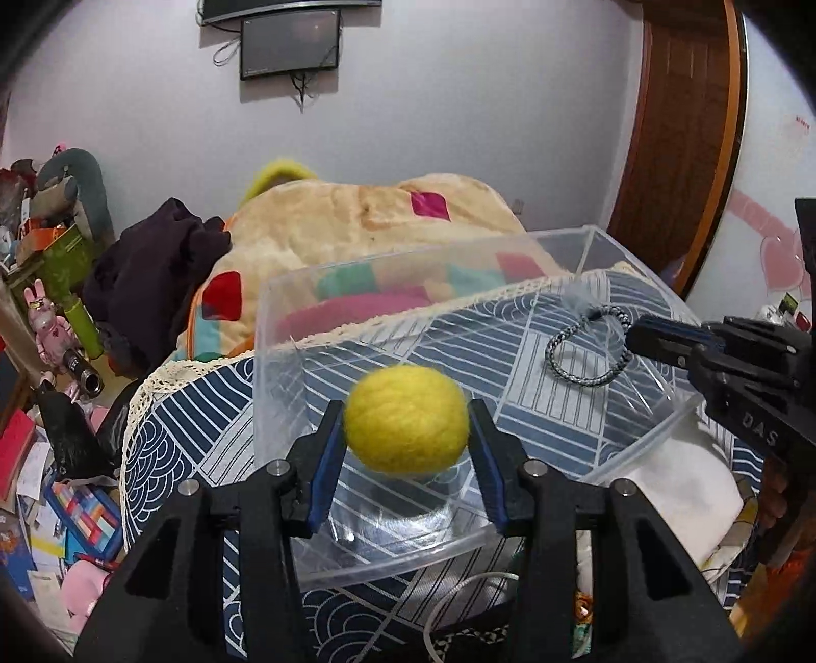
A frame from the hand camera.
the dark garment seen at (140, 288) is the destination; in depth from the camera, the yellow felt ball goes farther
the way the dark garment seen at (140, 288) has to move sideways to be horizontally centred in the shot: right.
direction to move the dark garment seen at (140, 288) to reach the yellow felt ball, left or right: right
